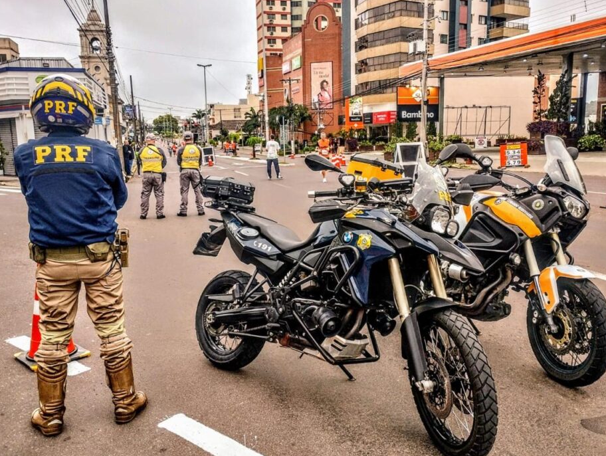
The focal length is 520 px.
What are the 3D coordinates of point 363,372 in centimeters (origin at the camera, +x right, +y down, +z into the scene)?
(46, 108, 392)

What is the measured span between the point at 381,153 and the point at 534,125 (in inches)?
667

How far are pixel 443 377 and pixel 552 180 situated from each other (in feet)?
6.53

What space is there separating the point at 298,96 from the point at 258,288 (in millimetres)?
72225

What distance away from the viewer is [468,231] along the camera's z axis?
397 centimetres

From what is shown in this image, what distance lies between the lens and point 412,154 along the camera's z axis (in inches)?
478

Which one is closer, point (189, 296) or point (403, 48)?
point (189, 296)

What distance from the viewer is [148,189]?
1153 centimetres

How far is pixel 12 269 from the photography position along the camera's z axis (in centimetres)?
714

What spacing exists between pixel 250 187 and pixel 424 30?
92.0ft

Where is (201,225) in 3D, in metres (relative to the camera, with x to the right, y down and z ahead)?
(-2.05, -0.05, 10.52)

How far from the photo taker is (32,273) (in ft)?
22.6

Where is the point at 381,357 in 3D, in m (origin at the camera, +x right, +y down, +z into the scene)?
(0.63, 1.04, 4.19)

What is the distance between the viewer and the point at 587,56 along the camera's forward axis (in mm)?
30304

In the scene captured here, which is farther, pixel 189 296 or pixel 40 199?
pixel 189 296

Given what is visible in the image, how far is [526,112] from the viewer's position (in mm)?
53971

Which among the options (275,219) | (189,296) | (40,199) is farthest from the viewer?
(275,219)

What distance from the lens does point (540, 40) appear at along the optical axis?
26745 mm

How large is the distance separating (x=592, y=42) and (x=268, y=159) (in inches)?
655

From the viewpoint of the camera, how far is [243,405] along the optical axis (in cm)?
345

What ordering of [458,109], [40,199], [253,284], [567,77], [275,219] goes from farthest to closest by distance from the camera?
[458,109], [567,77], [275,219], [253,284], [40,199]

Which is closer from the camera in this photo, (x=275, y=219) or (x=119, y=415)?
(x=119, y=415)

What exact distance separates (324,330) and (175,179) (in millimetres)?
20890
